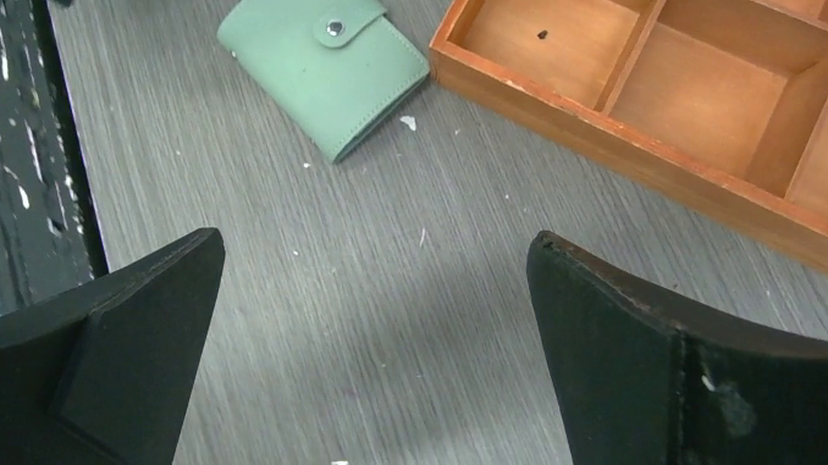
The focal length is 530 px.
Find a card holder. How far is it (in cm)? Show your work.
Pixel: (313, 40)
Endpoints: (272, 98), (377, 1)
Apparent size = √((377 − 272)² + (98 − 1)²) = 143 px
True size ≈ 8.0 cm
Depth = focal length × true size ÷ apparent size = 530 × 8.0 ÷ 143 = 29.7 cm
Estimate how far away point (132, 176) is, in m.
0.310
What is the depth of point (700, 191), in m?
0.246
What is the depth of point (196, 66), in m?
0.319
